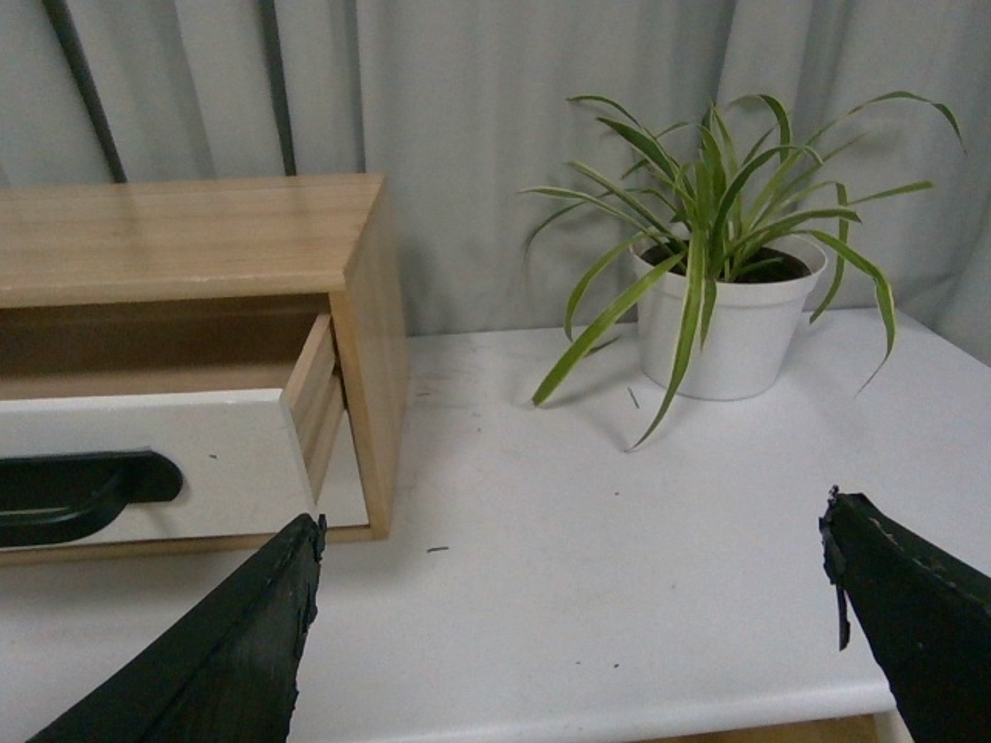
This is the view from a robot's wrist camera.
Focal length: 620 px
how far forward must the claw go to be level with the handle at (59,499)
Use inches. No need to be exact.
4
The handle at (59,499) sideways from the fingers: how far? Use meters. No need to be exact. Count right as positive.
-0.19
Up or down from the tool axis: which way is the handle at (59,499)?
down
